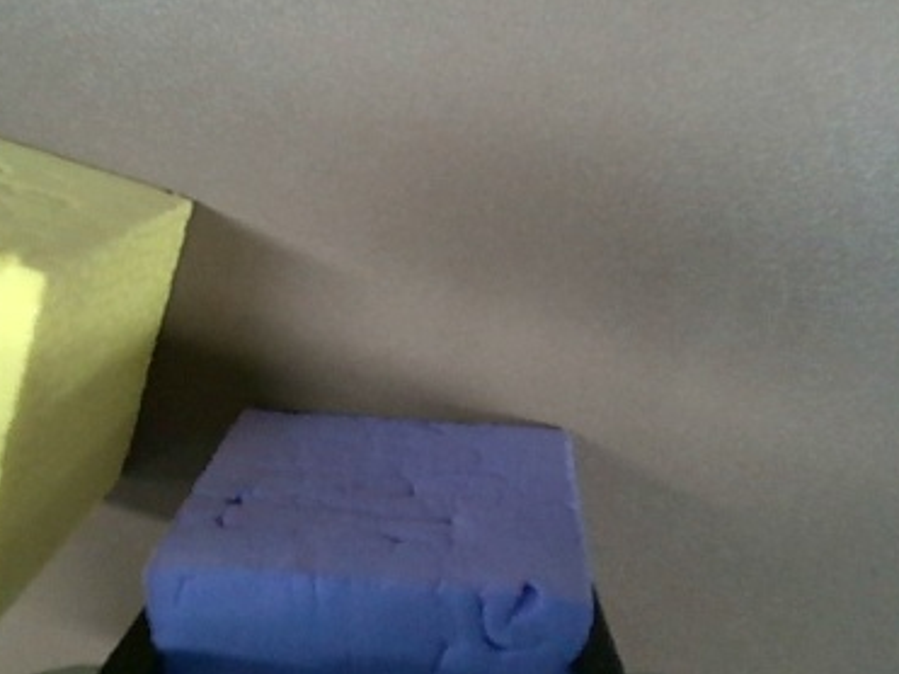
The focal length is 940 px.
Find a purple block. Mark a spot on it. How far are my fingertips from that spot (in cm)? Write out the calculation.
Where the fingertips would meet: at (377, 651), depth ≈ 16.4 cm
Purple block: at (371, 583), depth ≈ 12.6 cm
Forward = object depth − fingertip depth = 12.6 − 16.4 = -3.8 cm
Right of the fingertips ≈ 0.2 cm
Down from the fingertips ≈ -2.4 cm
Distance = √(forward² + right² + down²) = √((-3.8)² + 0.2² + (-2.4)²) = 4.5 cm
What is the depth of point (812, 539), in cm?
18.3
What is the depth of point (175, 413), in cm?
18.3
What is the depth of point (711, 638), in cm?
18.9
